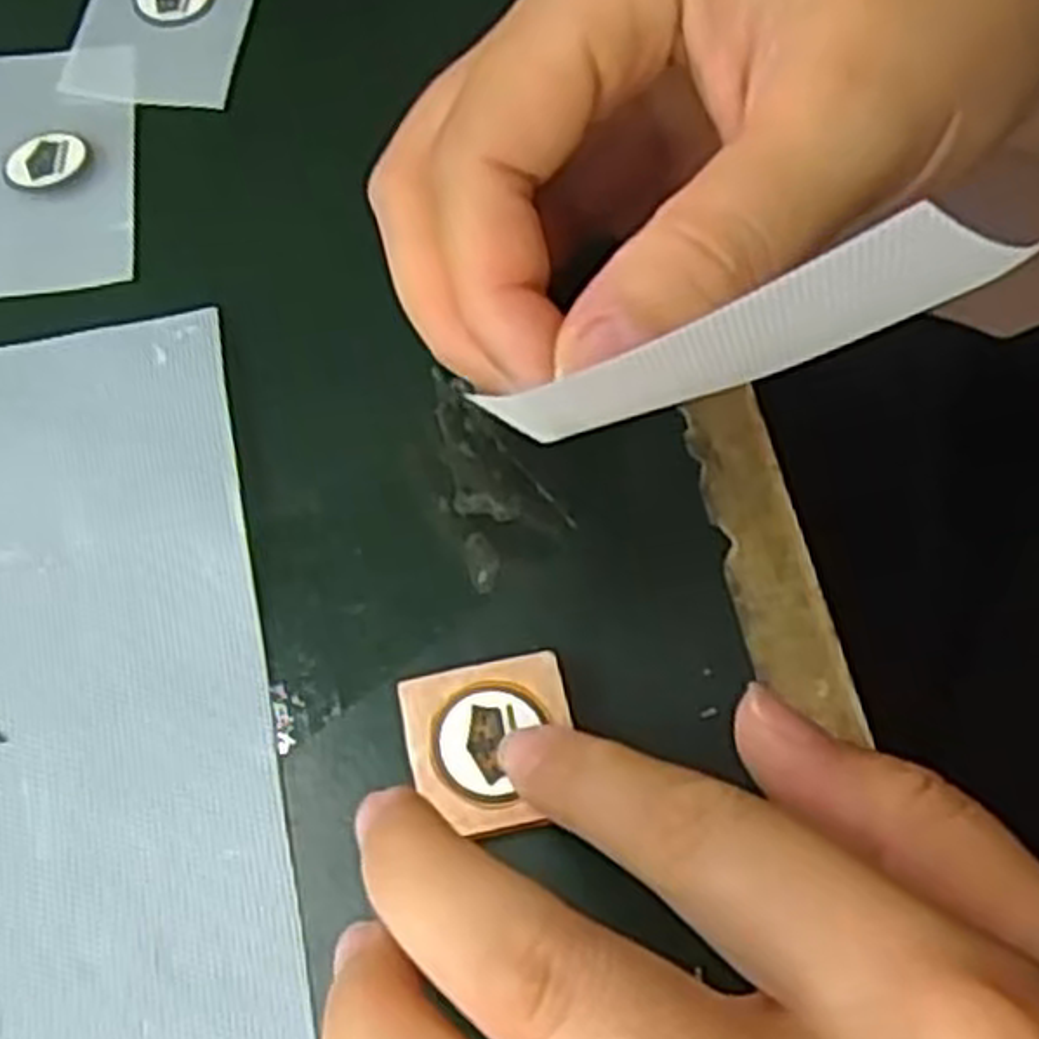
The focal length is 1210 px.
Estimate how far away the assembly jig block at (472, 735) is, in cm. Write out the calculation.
Edges: (475, 665), (508, 831)
True span ≈ 3.0 cm
Span in the image = √((508 − 475)² + (831 − 665)²) = 169 px
Distance from the camera = focal length × true span / span in the image = 1210 × 3.0 / 169 = 21.5 cm
